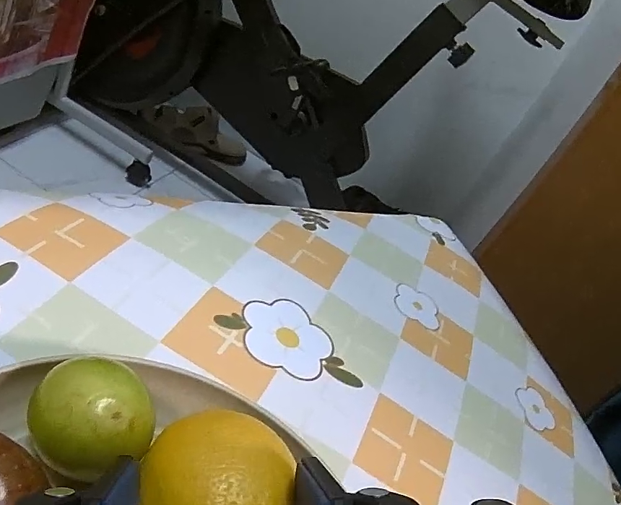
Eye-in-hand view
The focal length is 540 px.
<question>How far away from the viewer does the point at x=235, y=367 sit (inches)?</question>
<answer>Looks like 10.2in.</answer>
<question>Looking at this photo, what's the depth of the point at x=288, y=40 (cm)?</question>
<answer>Its depth is about 89.7cm.</answer>
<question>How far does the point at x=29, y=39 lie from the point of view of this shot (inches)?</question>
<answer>Approximately 34.7in.</answer>
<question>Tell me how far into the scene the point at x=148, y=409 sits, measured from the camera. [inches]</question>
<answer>The point at x=148, y=409 sits about 6.7in away.</answer>
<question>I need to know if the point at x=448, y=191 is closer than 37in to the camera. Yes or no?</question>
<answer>No.</answer>
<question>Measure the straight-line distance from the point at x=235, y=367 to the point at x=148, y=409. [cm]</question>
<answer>approx 9.0cm</answer>
